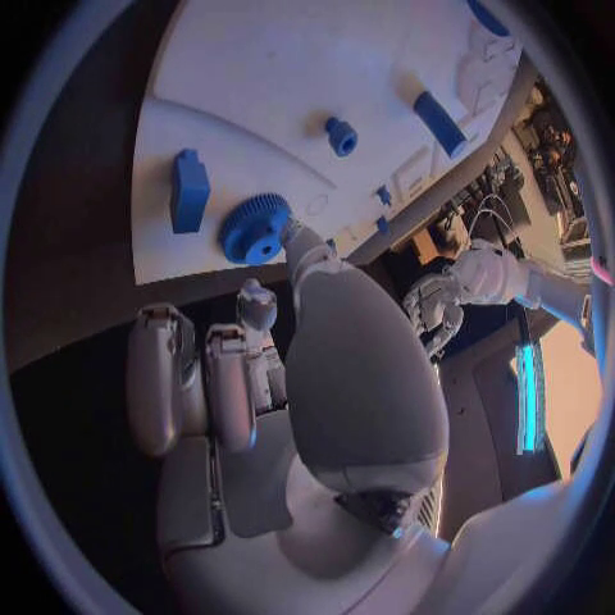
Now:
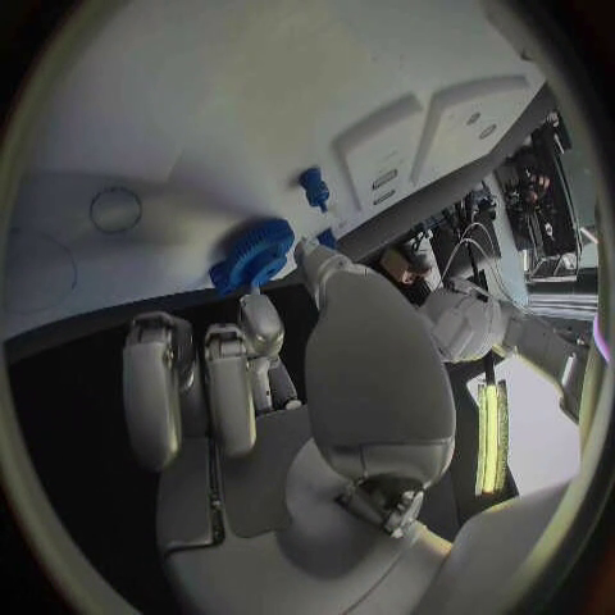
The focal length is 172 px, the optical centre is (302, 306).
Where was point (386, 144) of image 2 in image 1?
[416, 169]
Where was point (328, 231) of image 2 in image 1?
[383, 216]
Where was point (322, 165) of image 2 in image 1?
[388, 184]
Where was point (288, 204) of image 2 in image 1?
[370, 203]
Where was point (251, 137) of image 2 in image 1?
[369, 179]
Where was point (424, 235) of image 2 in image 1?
[455, 213]
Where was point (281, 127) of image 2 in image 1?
[378, 174]
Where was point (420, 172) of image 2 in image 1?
[437, 172]
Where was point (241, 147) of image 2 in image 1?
[365, 182]
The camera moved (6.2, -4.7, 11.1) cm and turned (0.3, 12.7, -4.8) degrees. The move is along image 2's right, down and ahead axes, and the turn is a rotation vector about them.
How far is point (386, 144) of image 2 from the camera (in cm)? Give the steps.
In image 1: (416, 169)
Lens distortion: too large to triangulate
Depth: about 7.8 cm
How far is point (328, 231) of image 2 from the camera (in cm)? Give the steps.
In image 1: (383, 216)
Lens distortion: too large to triangulate
Depth: about 19.0 cm
